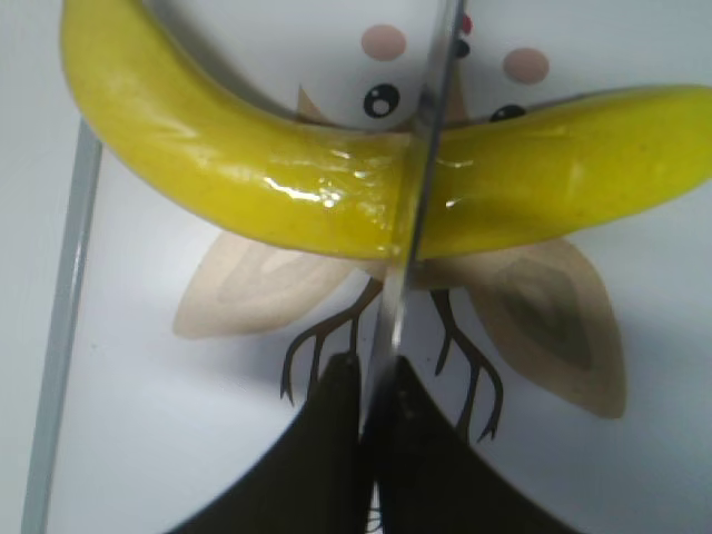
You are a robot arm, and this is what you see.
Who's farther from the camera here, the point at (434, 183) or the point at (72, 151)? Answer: The point at (72, 151) is farther.
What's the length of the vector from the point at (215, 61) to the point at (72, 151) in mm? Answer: Around 50 mm, point to point.
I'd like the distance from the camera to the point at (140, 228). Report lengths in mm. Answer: 162 mm from the camera.
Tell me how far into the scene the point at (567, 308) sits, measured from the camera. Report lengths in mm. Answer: Roughly 161 mm from the viewpoint.
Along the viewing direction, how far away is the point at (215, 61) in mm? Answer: The depth is 159 mm.
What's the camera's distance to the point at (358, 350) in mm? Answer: 163 mm or so.
